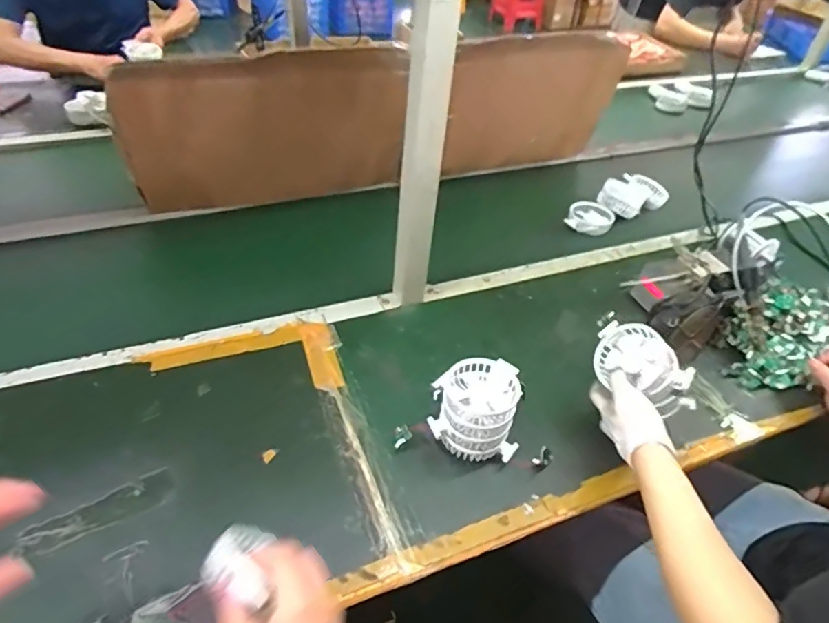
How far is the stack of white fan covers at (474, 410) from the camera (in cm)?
68.7
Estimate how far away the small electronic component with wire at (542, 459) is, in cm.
68.8
